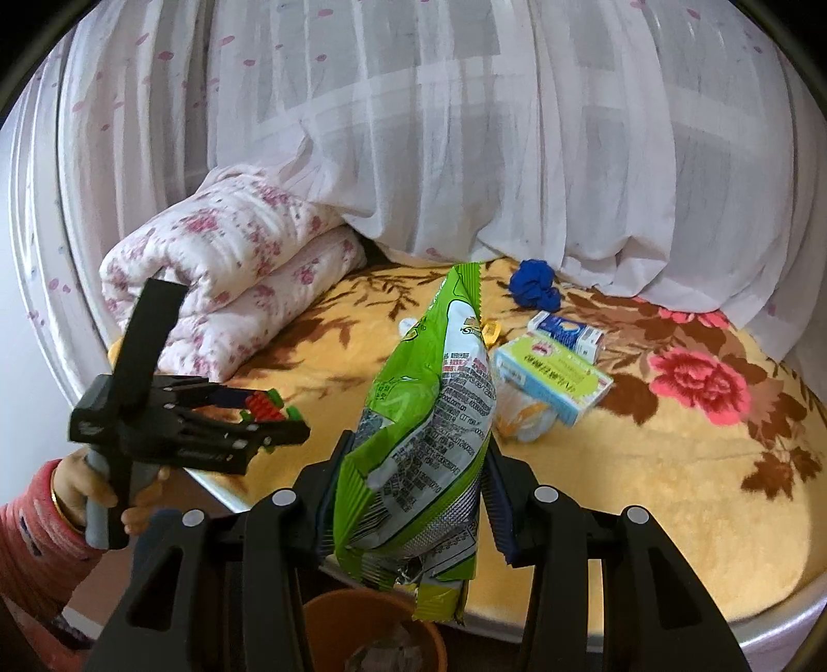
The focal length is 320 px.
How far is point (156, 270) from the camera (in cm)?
41.2
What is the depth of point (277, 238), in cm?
50.9
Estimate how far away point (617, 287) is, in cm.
56.3
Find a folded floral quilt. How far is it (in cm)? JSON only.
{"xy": [233, 274], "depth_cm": 42.4}
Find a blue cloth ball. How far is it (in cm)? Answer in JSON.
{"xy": [535, 285], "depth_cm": 51.0}
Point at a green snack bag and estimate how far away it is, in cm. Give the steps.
Position in the image: (429, 414)
Endpoints: (356, 430), (488, 446)
Span in the image = √((488 − 356)² + (446 − 430)²) = 133 px
Physical span ≈ 4.1 cm
Depth = focal length × physical span / span in the image = 320 × 4.1 / 133 = 9.9 cm
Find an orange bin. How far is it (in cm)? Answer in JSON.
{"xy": [331, 615], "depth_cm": 38.5}
